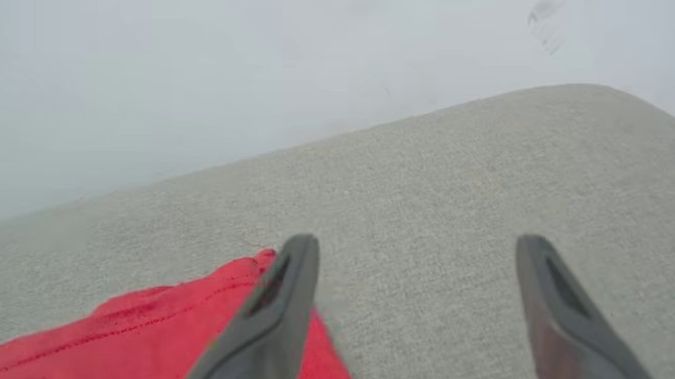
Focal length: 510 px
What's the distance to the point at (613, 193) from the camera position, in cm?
29.0 cm.
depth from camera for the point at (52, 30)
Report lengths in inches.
21.7 in.
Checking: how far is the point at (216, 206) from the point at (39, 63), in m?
0.318 m.
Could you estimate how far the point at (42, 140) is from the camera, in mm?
604 mm.
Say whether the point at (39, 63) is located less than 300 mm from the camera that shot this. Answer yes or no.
No.
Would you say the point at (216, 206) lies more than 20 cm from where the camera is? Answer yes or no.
Yes.
